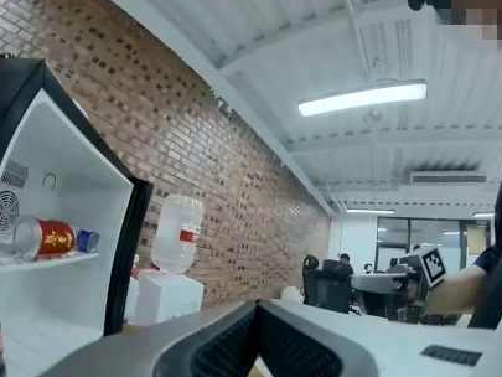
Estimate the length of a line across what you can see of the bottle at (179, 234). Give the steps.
Physical size ≈ 23.1 cm
Opposite edges: (158, 230), (198, 239)
Size in the image = √((198 - 158)² + (239 - 230)²) = 41 px
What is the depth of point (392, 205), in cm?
432.3
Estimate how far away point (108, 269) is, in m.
0.407
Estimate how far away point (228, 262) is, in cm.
192.1
